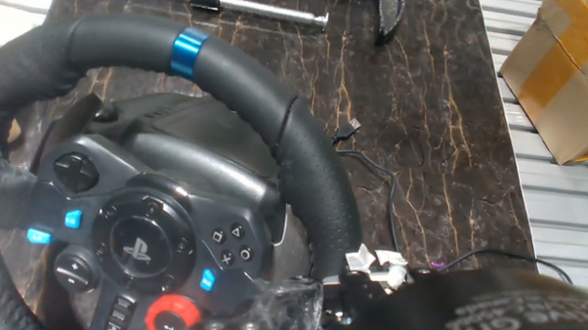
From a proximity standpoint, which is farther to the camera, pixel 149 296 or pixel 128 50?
pixel 149 296

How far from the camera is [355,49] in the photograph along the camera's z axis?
2.043ft

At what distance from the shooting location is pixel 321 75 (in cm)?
59.0

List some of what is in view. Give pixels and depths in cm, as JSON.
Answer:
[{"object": "red knob", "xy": [176, 311], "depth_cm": 27.7}, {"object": "steering wheel", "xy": [173, 184], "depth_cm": 27.4}]

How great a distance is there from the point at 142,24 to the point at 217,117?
15.6 centimetres

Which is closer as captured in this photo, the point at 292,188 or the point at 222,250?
the point at 292,188

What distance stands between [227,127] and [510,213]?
14.30 inches

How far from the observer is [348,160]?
531mm

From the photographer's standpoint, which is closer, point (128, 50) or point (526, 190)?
point (128, 50)

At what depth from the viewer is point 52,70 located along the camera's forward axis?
0.796 feet

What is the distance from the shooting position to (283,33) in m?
0.618

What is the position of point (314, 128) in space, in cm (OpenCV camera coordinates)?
(1.0, -1.9, 23.1)

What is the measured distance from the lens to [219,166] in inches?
12.90

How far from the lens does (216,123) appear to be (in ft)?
1.221

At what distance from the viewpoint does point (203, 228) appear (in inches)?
10.67

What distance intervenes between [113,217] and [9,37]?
1.333 feet

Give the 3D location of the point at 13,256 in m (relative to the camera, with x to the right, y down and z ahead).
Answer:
(-0.267, 0.087, 0.423)

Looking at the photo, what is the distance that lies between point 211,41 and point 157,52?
1.10 inches
